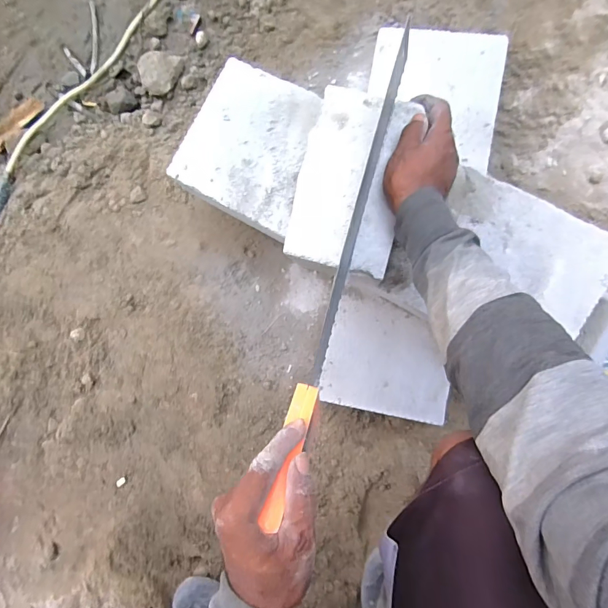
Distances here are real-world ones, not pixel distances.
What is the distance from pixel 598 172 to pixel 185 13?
2.826 feet

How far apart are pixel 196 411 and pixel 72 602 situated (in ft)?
1.284

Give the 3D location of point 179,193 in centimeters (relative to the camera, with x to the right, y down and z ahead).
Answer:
(-23.6, -21.0, 71.8)

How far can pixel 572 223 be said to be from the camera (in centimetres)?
48.7

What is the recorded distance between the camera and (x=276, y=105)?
0.542 m

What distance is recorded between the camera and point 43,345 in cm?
74.7

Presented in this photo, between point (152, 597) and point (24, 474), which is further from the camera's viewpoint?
point (24, 474)

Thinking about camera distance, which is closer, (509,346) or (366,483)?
(509,346)

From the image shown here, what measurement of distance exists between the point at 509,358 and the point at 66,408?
77.2 centimetres

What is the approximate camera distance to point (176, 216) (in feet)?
2.338

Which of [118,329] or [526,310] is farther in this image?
[118,329]

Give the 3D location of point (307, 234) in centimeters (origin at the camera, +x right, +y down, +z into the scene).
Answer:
(0.4, -7.8, 42.5)

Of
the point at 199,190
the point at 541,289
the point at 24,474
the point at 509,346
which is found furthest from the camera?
the point at 24,474

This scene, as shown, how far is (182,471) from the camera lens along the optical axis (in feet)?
2.176

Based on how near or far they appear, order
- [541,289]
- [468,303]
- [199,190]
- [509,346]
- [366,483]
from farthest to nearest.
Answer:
[366,483], [199,190], [541,289], [468,303], [509,346]

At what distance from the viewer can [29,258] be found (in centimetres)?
76.7

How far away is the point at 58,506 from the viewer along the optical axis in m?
0.699

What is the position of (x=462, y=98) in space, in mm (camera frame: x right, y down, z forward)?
(244, -317, 585)

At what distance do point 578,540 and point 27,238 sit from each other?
93.8 cm

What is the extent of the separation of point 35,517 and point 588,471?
0.868 metres

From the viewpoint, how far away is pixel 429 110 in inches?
16.15

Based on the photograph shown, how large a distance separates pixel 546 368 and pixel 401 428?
42.7 cm

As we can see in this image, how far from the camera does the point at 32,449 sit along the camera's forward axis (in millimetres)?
710
